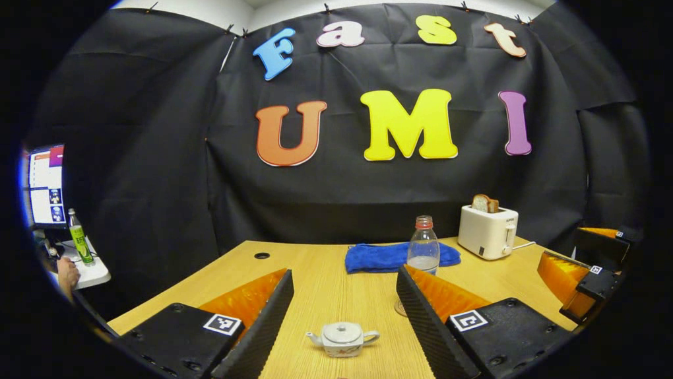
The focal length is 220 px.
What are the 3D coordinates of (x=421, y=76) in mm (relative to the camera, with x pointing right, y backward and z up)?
(331, -667, 504)

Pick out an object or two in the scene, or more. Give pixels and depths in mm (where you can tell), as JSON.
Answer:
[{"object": "monitor", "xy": [45, 184]}, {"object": "small white teapot", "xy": [342, 338]}, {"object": "blue towel", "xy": [387, 257], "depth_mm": 560}, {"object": "clear water bottle", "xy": [423, 252]}, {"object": "white toaster", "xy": [487, 231], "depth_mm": 460}, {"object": "green bottle", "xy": [80, 245]}]

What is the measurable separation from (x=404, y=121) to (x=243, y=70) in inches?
33.63

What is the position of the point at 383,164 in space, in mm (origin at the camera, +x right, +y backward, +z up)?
(162, -707, 96)

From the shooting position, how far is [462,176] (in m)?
0.648

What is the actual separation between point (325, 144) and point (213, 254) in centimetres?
75.6

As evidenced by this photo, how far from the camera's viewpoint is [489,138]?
61.1cm

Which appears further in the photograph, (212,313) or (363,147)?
(363,147)

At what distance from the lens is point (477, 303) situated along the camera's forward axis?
7.8cm

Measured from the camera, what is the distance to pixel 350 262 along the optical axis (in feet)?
1.826

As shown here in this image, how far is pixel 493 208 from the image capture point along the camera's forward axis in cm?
50.4

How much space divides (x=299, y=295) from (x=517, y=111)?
1.024m

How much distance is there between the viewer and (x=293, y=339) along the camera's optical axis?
0.858ft

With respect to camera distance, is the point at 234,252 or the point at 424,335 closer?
the point at 424,335

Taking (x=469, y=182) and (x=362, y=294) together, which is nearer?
(x=362, y=294)

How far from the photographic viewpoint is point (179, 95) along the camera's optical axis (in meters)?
0.666

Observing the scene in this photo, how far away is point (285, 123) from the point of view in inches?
31.74

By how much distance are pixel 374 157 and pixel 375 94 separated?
281 mm
